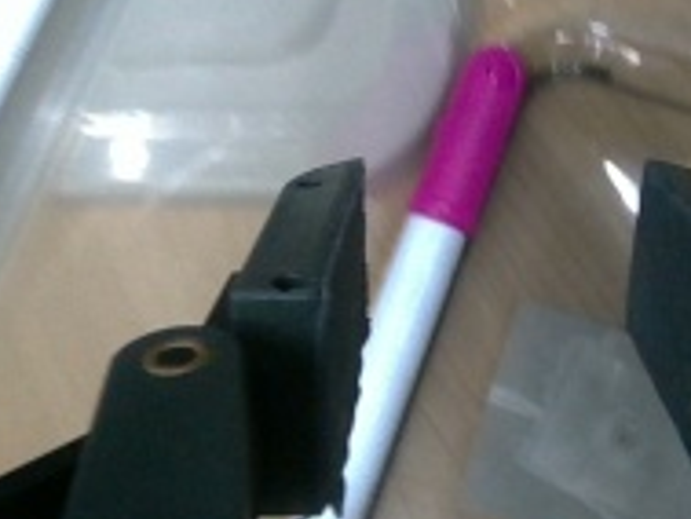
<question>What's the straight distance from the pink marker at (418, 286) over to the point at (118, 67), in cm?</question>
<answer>10.6</answer>
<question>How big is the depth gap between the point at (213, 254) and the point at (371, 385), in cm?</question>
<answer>3.1</answer>
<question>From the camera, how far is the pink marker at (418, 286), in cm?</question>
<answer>18.4</answer>
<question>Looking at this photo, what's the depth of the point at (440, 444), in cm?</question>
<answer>19.1</answer>
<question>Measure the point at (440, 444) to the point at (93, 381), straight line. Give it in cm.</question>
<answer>9.2</answer>
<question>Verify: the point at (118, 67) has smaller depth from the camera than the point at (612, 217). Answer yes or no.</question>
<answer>No.</answer>
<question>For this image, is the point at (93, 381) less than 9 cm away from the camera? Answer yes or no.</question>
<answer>No.</answer>
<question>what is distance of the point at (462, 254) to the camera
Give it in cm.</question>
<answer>19.6</answer>
